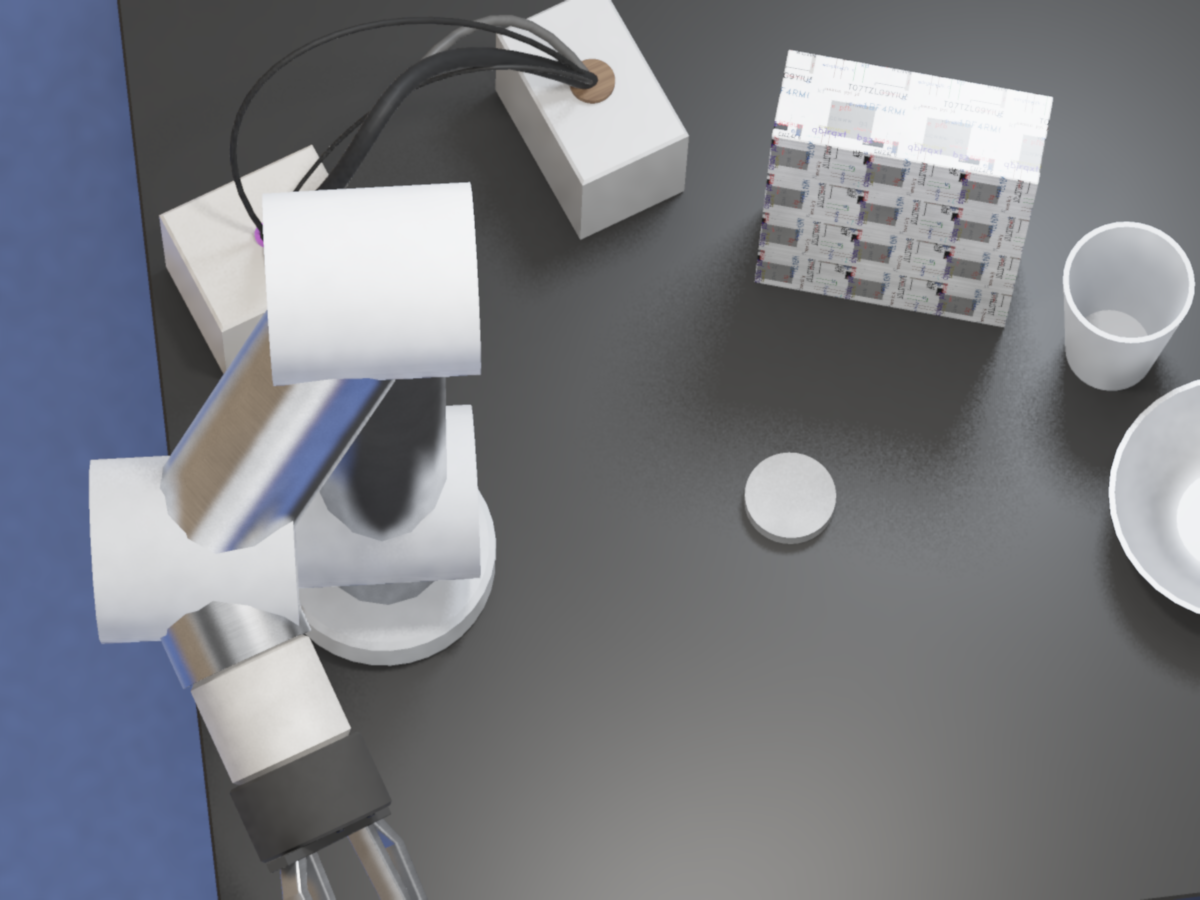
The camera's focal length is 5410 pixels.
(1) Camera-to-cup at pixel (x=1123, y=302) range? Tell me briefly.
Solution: Approximately 3.39 m.
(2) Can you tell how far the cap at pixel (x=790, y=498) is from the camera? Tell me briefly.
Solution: Looks like 3.34 m.
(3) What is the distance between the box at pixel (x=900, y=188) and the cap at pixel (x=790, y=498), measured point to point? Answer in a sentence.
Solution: It comes to 0.22 m.
